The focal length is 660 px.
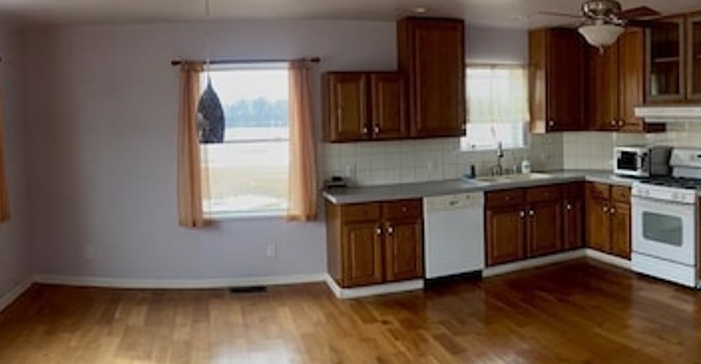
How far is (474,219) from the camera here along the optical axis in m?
6.04

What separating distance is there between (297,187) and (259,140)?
1.82 ft

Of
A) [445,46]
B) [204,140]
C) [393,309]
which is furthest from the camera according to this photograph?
[445,46]

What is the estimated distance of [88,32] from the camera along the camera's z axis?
575cm

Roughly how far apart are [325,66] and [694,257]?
344cm

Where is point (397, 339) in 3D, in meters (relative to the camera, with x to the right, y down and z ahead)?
(0.31, 1.07, 4.49)

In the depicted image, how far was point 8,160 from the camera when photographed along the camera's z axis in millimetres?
5424

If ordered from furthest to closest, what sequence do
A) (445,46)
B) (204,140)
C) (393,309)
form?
(445,46), (393,309), (204,140)

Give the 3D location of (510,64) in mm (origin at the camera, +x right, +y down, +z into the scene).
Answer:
(1583, -1156, 6916)

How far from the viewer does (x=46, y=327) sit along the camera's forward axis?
4699 millimetres

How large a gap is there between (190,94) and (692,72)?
428 cm

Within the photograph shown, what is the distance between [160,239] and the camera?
5.87m

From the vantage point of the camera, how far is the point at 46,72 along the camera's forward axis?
5.76 m

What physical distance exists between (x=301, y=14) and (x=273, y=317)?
251cm

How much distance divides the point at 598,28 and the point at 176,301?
3.74 metres

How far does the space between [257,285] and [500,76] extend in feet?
10.6

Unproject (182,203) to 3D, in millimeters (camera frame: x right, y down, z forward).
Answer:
(-1485, 194, 5757)

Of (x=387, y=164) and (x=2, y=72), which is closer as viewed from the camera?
(x=2, y=72)

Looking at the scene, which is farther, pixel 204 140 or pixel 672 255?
pixel 672 255

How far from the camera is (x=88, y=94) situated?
577cm

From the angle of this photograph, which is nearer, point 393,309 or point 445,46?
point 393,309

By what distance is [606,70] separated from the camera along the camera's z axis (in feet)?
22.5

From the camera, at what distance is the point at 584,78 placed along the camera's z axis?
699 centimetres
